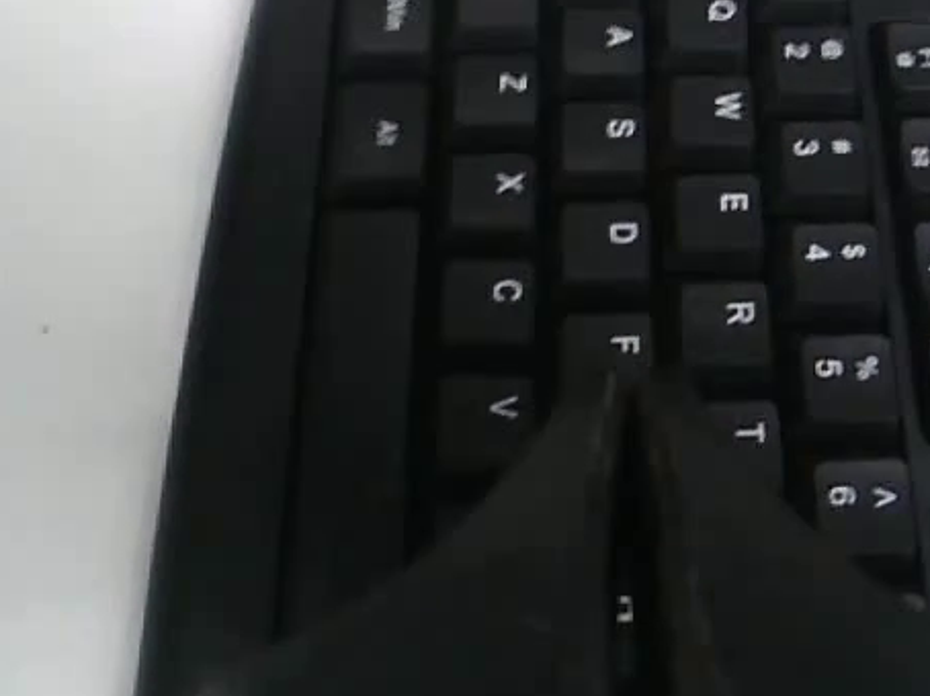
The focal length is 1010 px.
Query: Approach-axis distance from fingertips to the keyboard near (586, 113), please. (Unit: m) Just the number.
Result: 0.070
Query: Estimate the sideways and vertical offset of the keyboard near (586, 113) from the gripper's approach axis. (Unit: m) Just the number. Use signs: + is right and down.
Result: [-0.006, -0.028]
